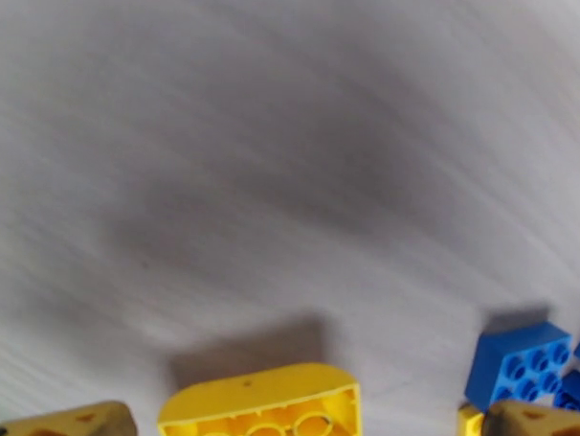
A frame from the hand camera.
Rotate the picture 90 degrees clockwise: which edge, bottom or top, is the small blue studded plastic brick @ (517, 363) now closer to? bottom
Spin the picture half a turn in its own plane. Which side of the small blue studded plastic brick @ (517, 363) is the yellow lego @ (278, 420) on then, left or right? right
